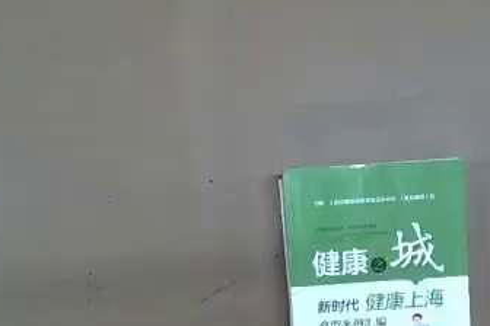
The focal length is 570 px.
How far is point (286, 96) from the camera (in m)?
0.573
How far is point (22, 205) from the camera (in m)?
0.572
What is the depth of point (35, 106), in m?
0.568
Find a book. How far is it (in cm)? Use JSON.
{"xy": [375, 235], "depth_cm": 54.1}
